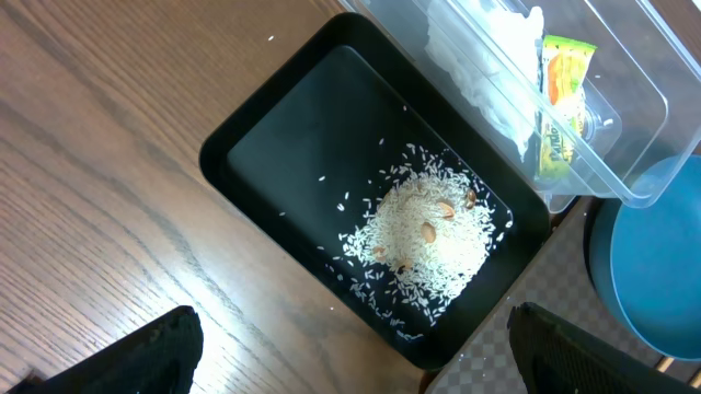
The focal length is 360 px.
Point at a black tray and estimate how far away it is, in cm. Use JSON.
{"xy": [346, 97], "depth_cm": 33.1}
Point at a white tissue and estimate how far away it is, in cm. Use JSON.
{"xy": [490, 88], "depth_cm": 31.1}
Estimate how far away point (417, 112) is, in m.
0.343
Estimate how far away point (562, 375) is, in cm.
7.3
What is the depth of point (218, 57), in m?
0.309
